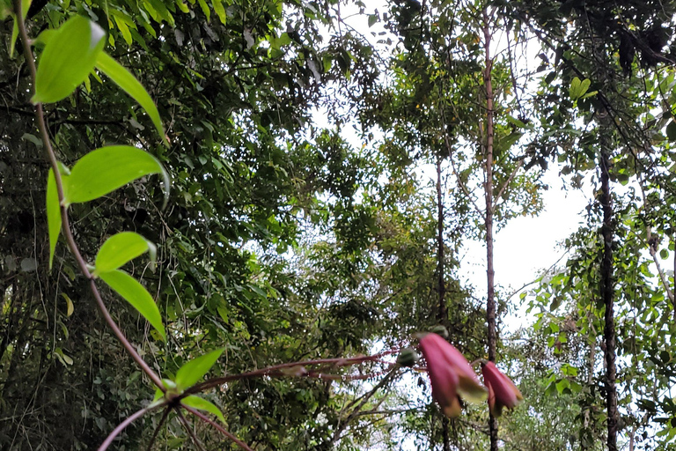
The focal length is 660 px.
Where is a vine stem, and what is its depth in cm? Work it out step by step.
Position in the image: (281, 371)
Endpoints: (179, 395), (395, 351)
Size in the image = sqrt((395 - 179)^2 + (395 - 351)^2) = 220 px
True size: about 8.9 cm
Distance from the camera = focal length * true size / size in the image = 660 * 8.9 / 220 = 26.7 cm
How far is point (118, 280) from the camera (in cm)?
24.8
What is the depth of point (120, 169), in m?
0.23
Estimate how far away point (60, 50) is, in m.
0.21
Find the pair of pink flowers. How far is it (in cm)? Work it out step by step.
Position in the image: (465, 379)
Endpoints: (420, 348), (513, 407)
Size in the image = sqrt((513 - 420)^2 + (407 - 348)^2) = 110 px
True size: about 4.3 cm
Distance from the camera = focal length * true size / size in the image = 660 * 4.3 / 110 = 25.8 cm
